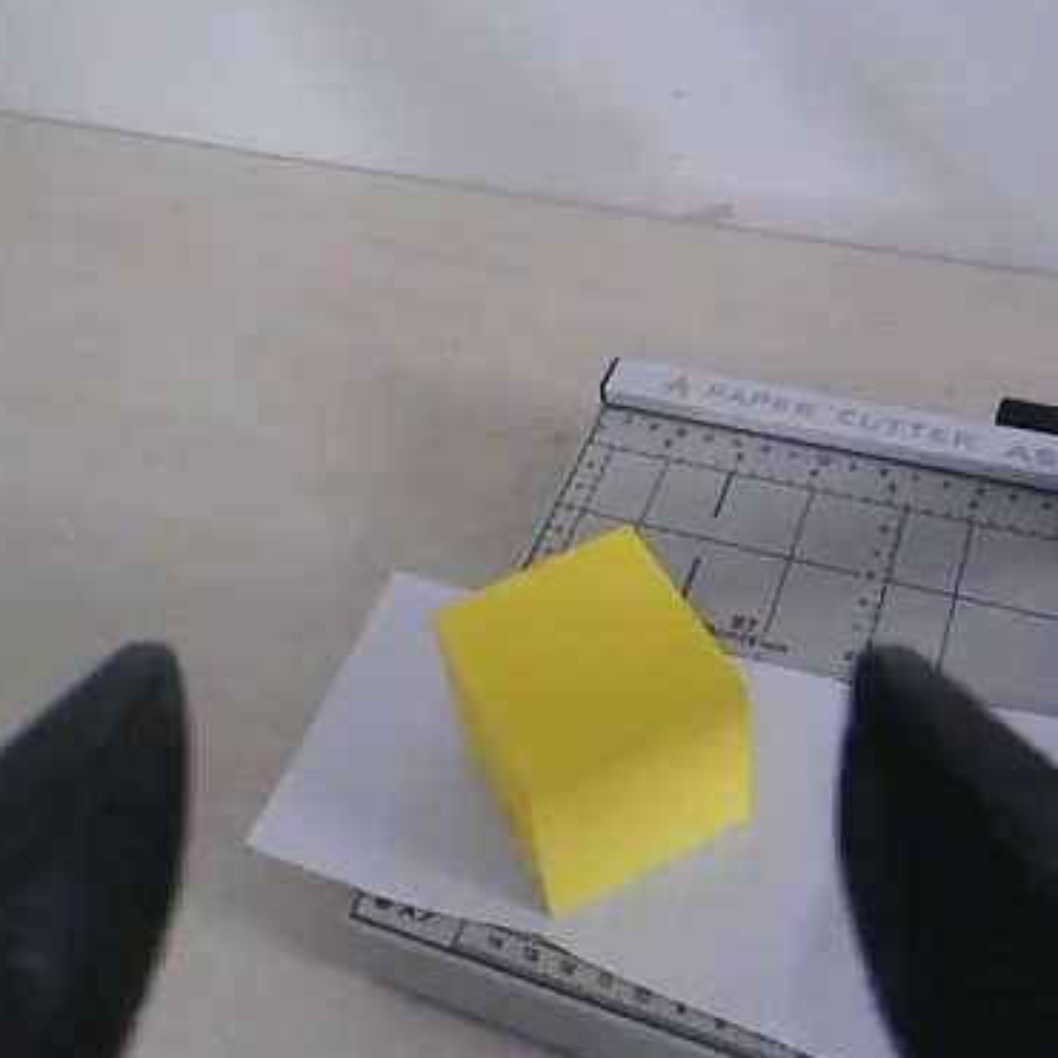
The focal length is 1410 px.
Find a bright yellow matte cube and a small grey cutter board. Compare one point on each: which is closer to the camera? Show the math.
Bright yellow matte cube: at (599, 696), depth ≈ 34.6 cm
Small grey cutter board: at (827, 527), depth ≈ 45.5 cm
Comparison: 34.6 < 45.5
Closer: bright yellow matte cube
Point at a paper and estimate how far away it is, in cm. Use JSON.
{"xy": [739, 933], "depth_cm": 35.9}
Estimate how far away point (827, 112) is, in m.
0.581
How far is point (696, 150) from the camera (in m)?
0.622
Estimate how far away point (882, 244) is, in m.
0.614
